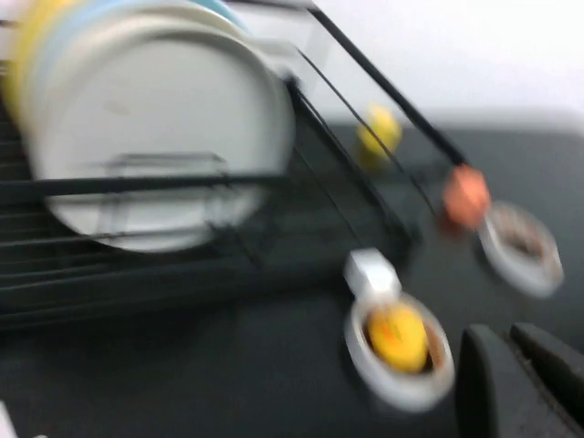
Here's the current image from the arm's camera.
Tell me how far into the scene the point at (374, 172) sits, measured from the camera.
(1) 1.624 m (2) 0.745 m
2
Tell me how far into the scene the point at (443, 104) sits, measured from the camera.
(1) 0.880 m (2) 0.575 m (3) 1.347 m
1
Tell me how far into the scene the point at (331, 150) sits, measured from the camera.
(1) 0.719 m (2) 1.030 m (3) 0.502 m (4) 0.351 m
1
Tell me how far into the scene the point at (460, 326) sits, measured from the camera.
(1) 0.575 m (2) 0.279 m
1
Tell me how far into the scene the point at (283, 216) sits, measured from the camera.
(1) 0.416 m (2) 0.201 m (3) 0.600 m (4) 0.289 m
3
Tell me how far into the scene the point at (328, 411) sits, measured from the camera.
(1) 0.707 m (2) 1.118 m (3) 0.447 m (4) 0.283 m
3
